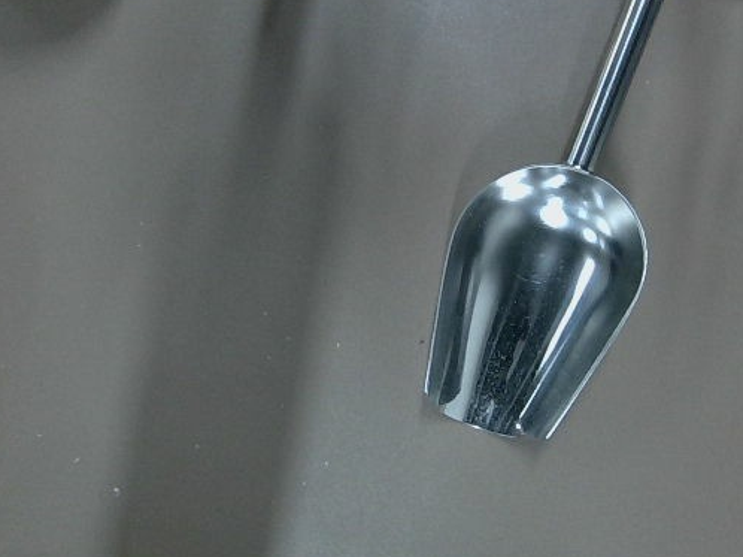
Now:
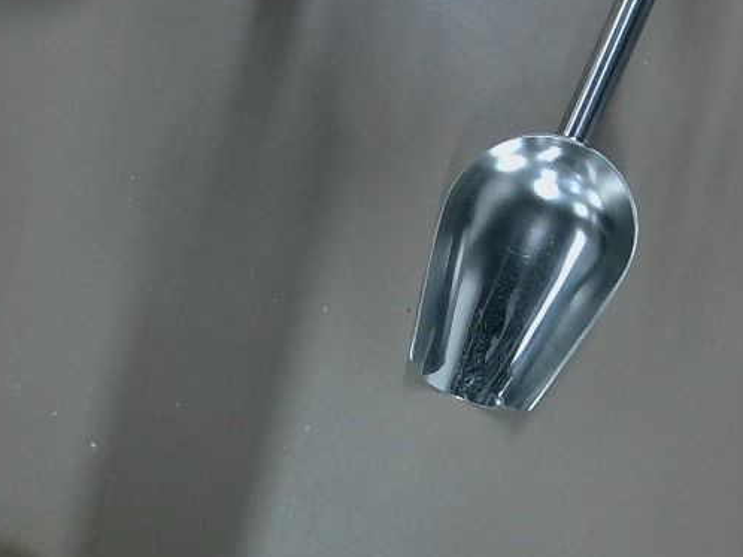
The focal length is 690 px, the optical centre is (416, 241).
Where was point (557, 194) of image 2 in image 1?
[564, 221]
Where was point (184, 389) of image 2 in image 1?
[202, 430]
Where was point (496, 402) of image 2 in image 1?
[513, 430]
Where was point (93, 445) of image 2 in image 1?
[115, 491]
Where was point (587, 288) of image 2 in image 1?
[599, 314]
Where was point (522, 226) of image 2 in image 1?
[531, 252]
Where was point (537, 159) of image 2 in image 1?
[543, 186]
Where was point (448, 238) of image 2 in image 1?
[457, 269]
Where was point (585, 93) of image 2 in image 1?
[588, 120]
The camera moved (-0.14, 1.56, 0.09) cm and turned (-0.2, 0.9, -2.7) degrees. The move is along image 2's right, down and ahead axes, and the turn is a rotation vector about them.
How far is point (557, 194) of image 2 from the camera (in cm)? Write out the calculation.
Same point in image 1: (564, 221)
Lens distortion: small
With the camera's turn undone = (564, 221) rotated by (0.2, -0.9, 2.7) degrees = (554, 225)
Shift in y = 225 − 194 = 31 px
Pixels from centre = 225 − 241 = -16 px
Depth = (focal length × move down − pixels from centre × move ahead) / shift = (690 × 1.56 − (-16) × 0.09) / 31 = (1076.4 − (-1.44)) / 31 = 1077.84 / 31 = 34.8 cm
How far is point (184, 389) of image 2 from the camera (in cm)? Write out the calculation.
Same point in image 1: (202, 430)
Lens distortion: small
With the camera's turn undone = (202, 430) rotated by (0.2, -0.9, 2.7) degrees = (182, 418)
Shift in y = 418 − 389 = 29 px
Pixels from centre = 418 − 241 = 177 px
Depth = (focal length × move down − pixels from centre × move ahead) / shift = (690 × 1.56 − 177 × 0.09) / 29 = (1076.4 − 15.93) / 29 = 1060.47 / 29 = 36.6 cm
